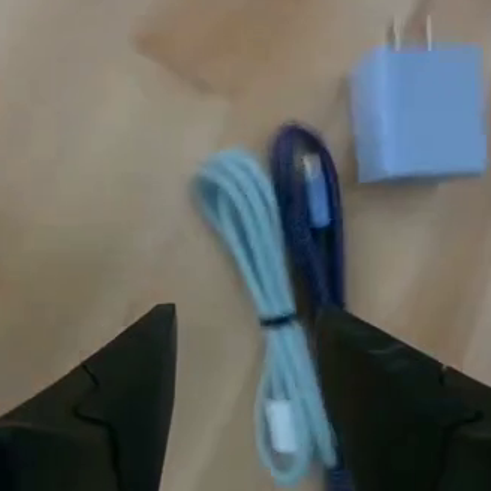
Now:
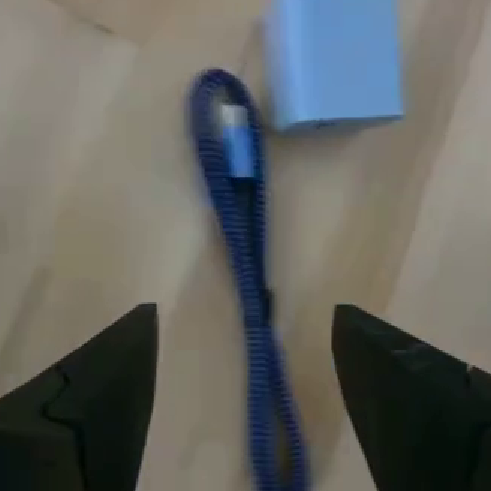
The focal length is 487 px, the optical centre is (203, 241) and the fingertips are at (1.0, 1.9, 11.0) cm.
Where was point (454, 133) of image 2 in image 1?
out of view
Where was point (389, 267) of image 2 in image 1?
[467, 312]
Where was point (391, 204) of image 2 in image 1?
[469, 252]
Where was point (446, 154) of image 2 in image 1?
out of view
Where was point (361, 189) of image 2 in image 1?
[439, 238]
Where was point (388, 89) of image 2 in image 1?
[468, 145]
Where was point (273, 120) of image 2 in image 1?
[357, 171]
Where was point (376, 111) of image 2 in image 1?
[457, 167]
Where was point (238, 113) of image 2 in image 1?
[315, 162]
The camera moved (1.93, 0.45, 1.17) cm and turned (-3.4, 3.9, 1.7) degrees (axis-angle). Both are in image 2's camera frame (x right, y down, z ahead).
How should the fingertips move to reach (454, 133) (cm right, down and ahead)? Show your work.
Match in image 1: out of view, so can't triangulate
Depth by eye ~ 19.3 cm
Right of the camera ~ 10.1 cm
Down from the camera ~ -4.3 cm
Offset = (right, down, depth) - fingertips = (10.1, -4.3, 19.3) - (1.0, 1.9, 11.0) = (9.1, -6.2, 8.3) cm
Is that point where the fingertips would close? no
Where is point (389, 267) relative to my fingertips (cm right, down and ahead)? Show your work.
Match in image 1: (467, 312)
Lens distortion: small
Without the rotation = (467, 312) rotated by (3.4, -3.9, -1.7) degrees = (426, 274)
Shift in x = 426 - 389 = 37 px
Pixels from centre = 426 - 203 = 223 px
Depth = (focal length * move right - pixels from centre * move ahead) / shift = (487 * 1.93 - 223 * 1.17) / 37 = (939.91 - 260.91) / 37 = 679 / 37 = 18.4 cm
Right of the camera = (x - centre x) * depth / focal length = (389 - 203) * 18.4 / 487 = 7.0 cm
Down from the camera = (y - centre y) * depth / focal length = (267 - 241) * 18.4 / 487 = 1.0 cm
Offset = (right, down, depth) - fingertips = (7.0, 1.0, 18.4) - (1.0, 1.9, 11.0) = (6.0, -0.9, 7.4) cm
Is that point where the fingertips would close? no
